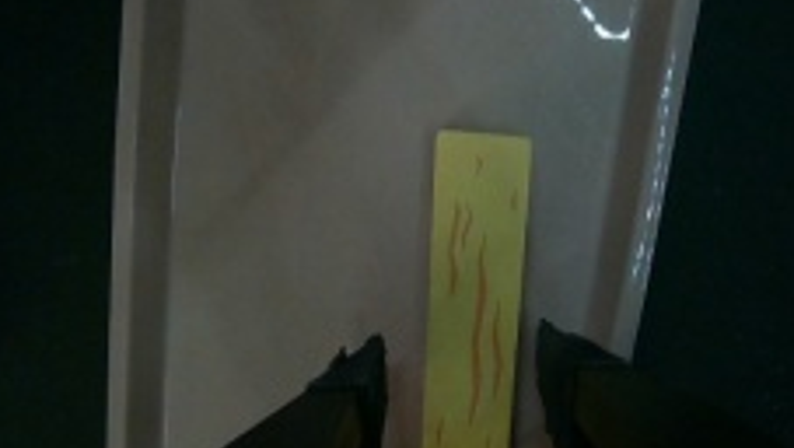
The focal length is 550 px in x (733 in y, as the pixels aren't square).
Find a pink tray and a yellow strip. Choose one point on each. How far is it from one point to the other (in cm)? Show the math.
Pink tray: at (232, 232), depth ≈ 16.1 cm
Yellow strip: at (477, 260), depth ≈ 15.0 cm
Gap across the image ≈ 7.1 cm
Depth gap = 16.1 − 15.0 = 1.1 cm
Distance = √(gap across the image² + depth gap²) = √(7.1² + 1.1²) = 7.2 cm
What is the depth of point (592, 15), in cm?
14.6
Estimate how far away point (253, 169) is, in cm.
15.9
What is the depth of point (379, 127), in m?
0.154
